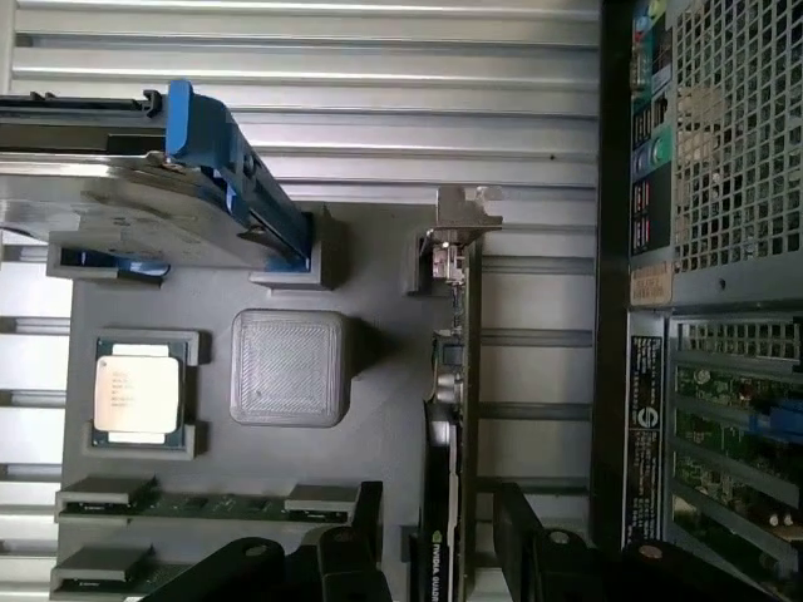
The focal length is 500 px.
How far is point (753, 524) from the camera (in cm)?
17.8
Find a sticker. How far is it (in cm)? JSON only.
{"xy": [650, 282], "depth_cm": 22.5}
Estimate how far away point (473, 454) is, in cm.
26.2
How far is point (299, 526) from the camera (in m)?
0.23
